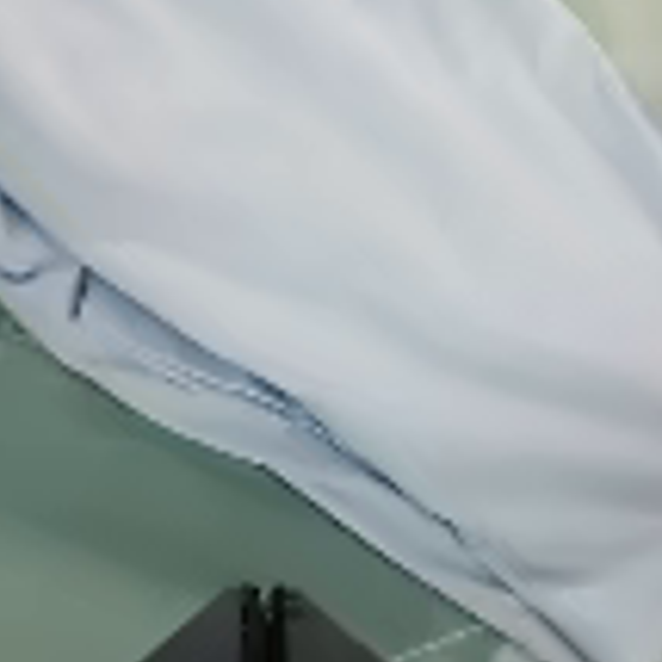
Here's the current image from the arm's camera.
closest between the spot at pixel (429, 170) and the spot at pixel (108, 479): spot at pixel (108, 479)
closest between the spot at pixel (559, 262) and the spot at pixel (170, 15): spot at pixel (170, 15)
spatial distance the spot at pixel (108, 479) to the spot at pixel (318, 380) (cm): 6.2
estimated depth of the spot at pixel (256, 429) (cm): 39.5
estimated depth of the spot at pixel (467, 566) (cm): 44.5
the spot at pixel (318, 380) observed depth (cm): 38.9
